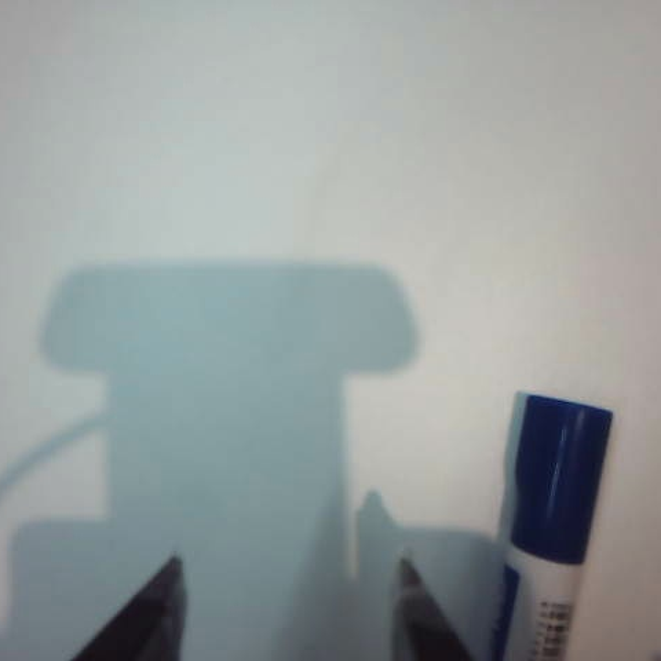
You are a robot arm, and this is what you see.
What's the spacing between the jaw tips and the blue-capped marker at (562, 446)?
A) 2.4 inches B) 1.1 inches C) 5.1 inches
A) 2.4 inches
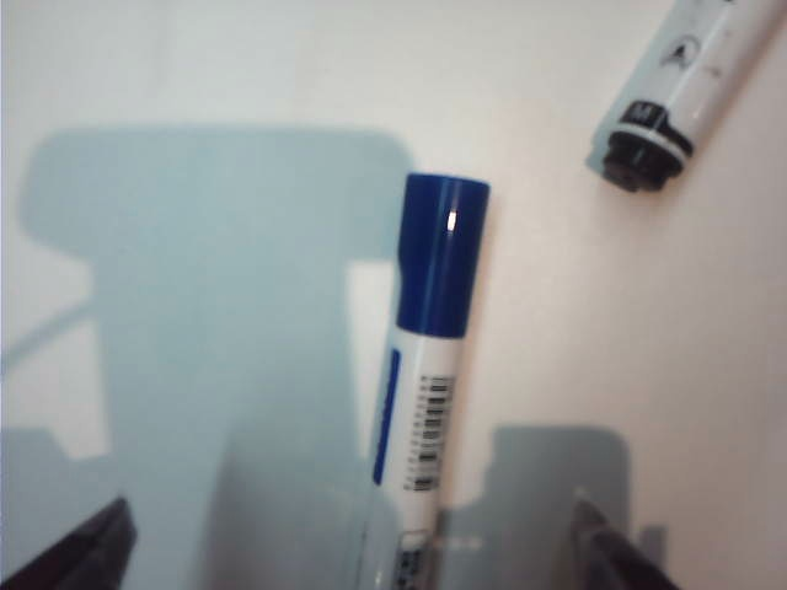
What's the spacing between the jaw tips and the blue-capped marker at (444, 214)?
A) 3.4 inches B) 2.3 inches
B) 2.3 inches
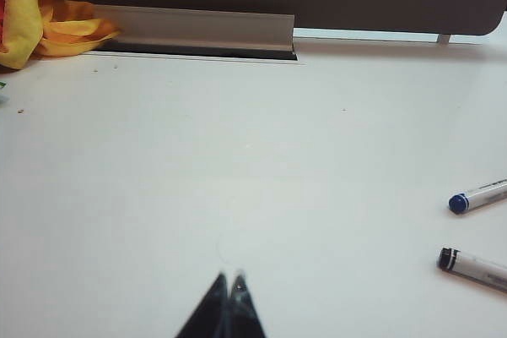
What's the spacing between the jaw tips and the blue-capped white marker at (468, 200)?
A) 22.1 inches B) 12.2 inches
B) 12.2 inches
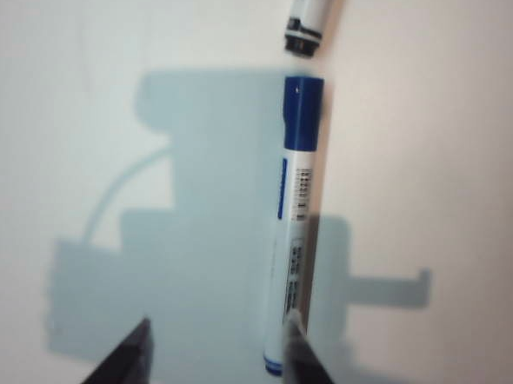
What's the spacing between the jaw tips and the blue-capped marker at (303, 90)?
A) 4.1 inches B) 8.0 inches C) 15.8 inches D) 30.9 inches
A) 4.1 inches
